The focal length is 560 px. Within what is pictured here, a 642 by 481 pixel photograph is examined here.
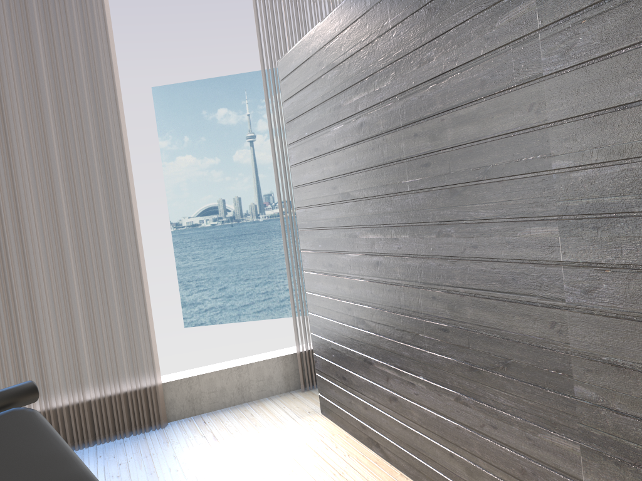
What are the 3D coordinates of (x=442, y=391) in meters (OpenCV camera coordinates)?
(0.47, 0.58, 2.15)

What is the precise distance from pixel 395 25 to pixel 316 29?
733mm

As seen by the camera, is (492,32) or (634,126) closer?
(634,126)

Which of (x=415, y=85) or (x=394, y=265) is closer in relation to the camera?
(x=415, y=85)

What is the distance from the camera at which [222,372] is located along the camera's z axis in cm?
371

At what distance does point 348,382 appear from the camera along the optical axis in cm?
296

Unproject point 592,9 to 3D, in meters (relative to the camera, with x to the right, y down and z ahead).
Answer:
(0.65, -0.55, 1.33)

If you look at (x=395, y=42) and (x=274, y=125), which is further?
(x=274, y=125)

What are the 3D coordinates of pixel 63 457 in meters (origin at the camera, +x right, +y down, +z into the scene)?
(-0.83, 0.70, 1.78)

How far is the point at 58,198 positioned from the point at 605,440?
3.01 m

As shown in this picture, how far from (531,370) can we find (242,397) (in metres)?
2.47

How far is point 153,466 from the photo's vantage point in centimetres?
293

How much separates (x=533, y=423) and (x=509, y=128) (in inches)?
35.6

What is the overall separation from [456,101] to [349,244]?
106 centimetres

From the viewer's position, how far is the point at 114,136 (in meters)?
3.38

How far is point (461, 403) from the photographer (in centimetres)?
204

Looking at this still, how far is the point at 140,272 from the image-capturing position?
3425 millimetres

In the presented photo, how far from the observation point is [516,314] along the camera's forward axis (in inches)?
67.5

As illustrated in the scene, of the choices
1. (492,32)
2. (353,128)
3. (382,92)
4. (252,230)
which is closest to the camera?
(492,32)

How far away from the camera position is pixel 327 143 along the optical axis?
2.80 m

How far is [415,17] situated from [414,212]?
0.71 metres

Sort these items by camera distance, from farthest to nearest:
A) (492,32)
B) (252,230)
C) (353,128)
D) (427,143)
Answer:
(252,230)
(353,128)
(427,143)
(492,32)

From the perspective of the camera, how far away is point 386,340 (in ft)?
8.22
